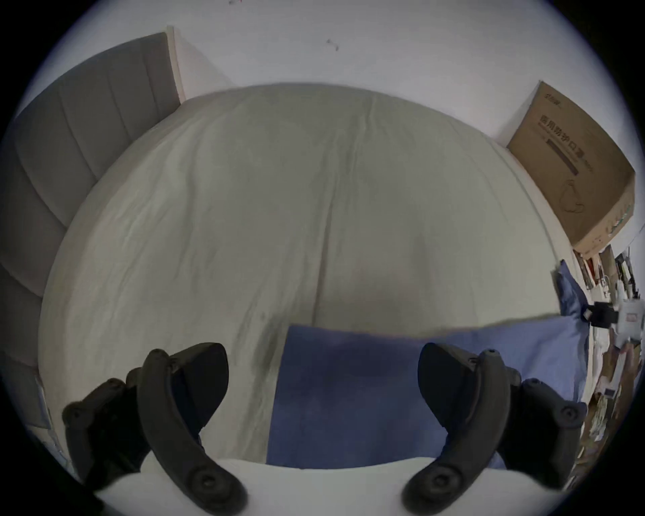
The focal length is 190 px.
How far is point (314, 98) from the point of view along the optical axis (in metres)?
0.37

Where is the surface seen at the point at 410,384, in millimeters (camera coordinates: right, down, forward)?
(62, 90, 108)

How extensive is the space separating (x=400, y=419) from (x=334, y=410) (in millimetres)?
48

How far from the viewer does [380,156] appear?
236 mm

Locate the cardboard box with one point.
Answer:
(575, 168)

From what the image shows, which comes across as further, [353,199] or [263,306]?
[353,199]

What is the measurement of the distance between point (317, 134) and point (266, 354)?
0.29 m

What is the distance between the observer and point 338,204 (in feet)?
0.59

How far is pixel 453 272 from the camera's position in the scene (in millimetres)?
154

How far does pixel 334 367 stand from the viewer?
113 millimetres

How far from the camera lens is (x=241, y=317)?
0.400 feet

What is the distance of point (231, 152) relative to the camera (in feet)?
0.72

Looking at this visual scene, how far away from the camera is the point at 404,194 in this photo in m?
0.20

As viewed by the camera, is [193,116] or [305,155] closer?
[305,155]

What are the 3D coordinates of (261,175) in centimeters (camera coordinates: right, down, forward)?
(-6.9, -9.4, 19.5)

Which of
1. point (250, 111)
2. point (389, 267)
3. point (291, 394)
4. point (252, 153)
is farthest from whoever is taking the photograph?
point (250, 111)

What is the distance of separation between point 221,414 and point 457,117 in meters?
1.02

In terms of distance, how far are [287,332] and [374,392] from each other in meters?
0.07
